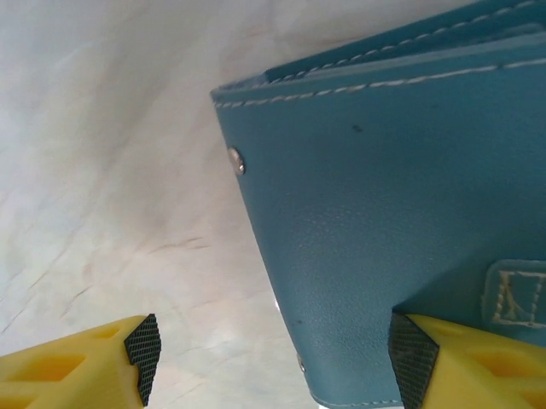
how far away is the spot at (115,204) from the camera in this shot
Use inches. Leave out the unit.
4.3
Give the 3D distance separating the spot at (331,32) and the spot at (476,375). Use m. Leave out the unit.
0.072
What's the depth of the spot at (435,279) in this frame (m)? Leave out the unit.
0.079
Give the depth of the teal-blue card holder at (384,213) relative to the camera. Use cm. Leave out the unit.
7.5
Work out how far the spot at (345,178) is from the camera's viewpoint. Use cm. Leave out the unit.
7.4
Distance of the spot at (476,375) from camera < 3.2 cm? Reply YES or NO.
NO.
